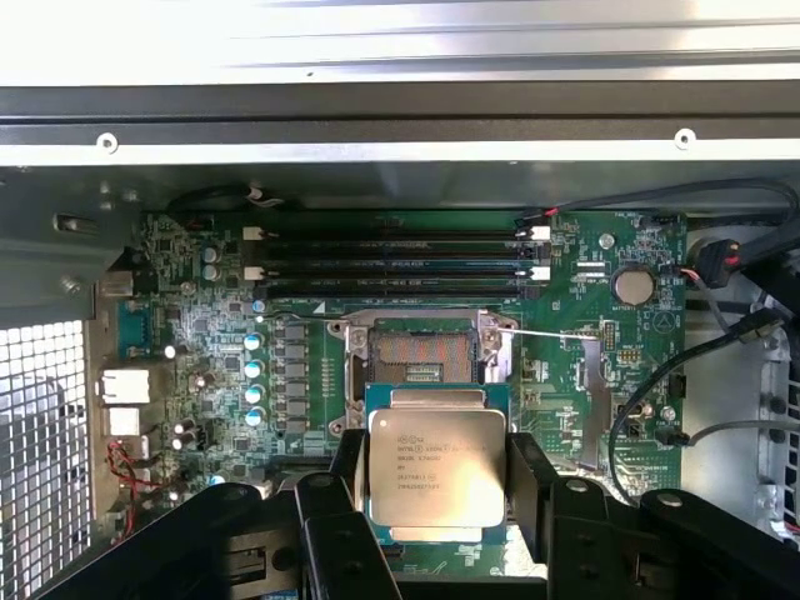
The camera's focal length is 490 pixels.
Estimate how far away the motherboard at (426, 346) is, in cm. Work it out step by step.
Real span ≈ 30.5 cm
Edge pixels: (118, 361), (683, 335)
Apparent span = √((683 - 118)² + (361 - 335)²) = 566 px
Distance from the camera = focal length · real span / apparent span = 490 · 30.5 / 566 = 26.4 cm
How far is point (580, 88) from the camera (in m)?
0.113
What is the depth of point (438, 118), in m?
0.117
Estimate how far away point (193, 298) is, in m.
0.273
